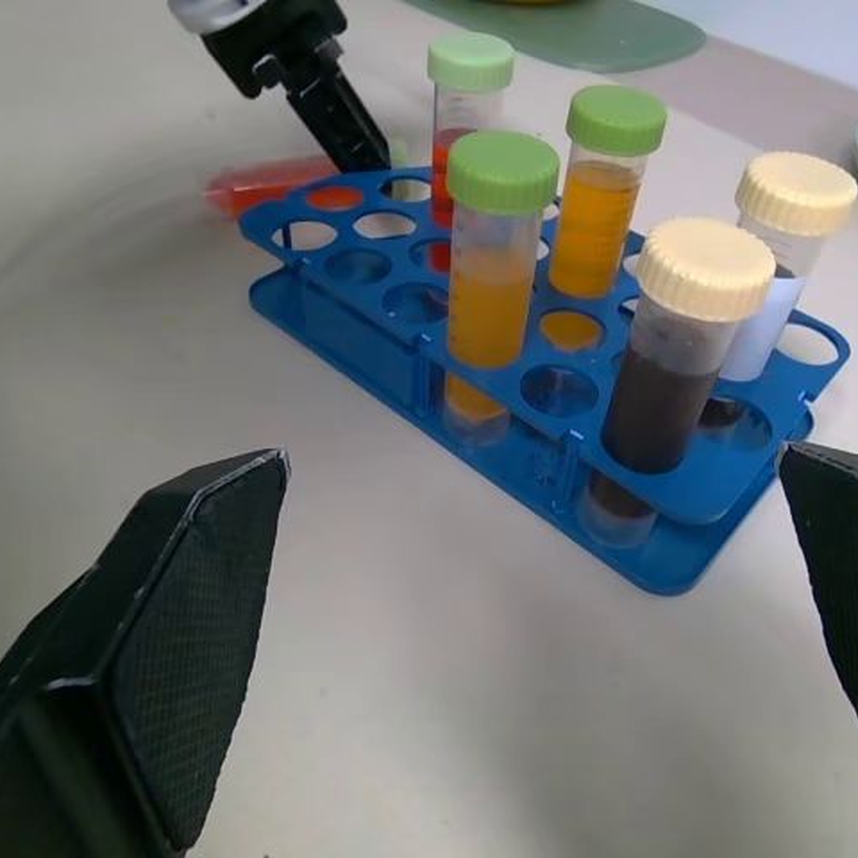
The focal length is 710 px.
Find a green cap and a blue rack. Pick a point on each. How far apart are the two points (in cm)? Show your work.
Green cap: at (503, 170), depth ≈ 20.6 cm
Blue rack: at (360, 299), depth ≈ 27.6 cm
Difference in the image plane ≈ 5.8 cm
Depth difference = 27.6 − 20.6 = 7.0 cm
Distance = √(difference in the image plane² + depth difference²) = √(5.8² + 7.0²) = 9.1 cm
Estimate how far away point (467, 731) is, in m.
0.20
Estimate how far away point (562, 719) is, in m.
0.21
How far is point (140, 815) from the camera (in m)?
0.06
